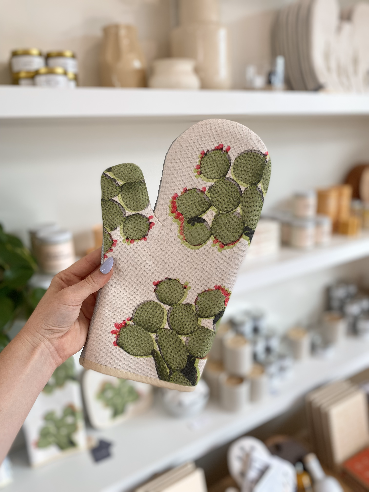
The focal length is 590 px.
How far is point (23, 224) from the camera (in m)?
1.393
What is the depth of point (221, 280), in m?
0.948
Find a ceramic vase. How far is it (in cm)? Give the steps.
Location: (122, 58)
Edge pixels: (117, 24), (126, 86)
Size in pixels = √((126 - 117)² + (86 - 24)²) = 63 px
True size ≈ 14.0 cm
Depth = focal length × true size / size in pixels = 590 × 14.0 / 63 = 131.1 cm
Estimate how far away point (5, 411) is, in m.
0.915
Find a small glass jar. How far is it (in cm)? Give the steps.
Location: (55, 251)
Edge pixels: (53, 274), (56, 231)
Size in pixels = √((56 - 53)² + (274 - 231)²) = 43 px
True size ≈ 9.7 cm
Depth = focal length × true size / size in pixels = 590 × 9.7 / 43 = 133.1 cm
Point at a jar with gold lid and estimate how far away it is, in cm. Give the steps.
Location: (51, 78)
Edge pixels: (34, 76), (68, 79)
Size in pixels = √((68 - 34)² + (79 - 76)²) = 34 px
True size ≈ 6.6 cm
Depth = focal length × true size / size in pixels = 590 × 6.6 / 34 = 114.5 cm
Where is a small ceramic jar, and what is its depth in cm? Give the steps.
Location: (174, 74)
Edge pixels: (152, 73), (197, 75)
Size in pixels = √((197 - 152)² + (75 - 73)²) = 45 px
True size ≈ 9.9 cm
Depth = focal length × true size / size in pixels = 590 × 9.9 / 45 = 129.8 cm
